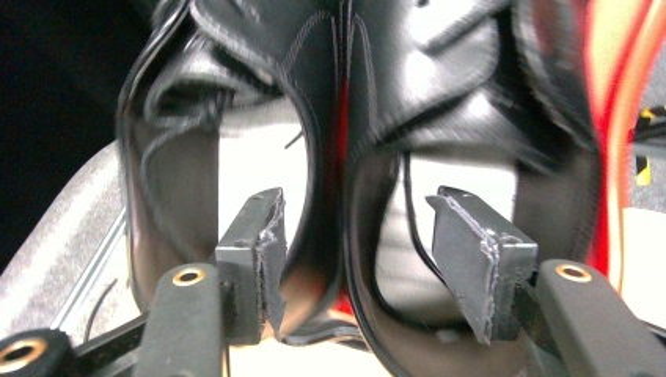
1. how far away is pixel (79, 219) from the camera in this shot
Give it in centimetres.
approximately 135.0 cm
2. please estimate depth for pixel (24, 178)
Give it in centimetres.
approximately 143.0 cm
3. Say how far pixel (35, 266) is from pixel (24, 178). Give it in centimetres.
approximately 40.6 cm
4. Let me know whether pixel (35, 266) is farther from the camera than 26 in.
yes
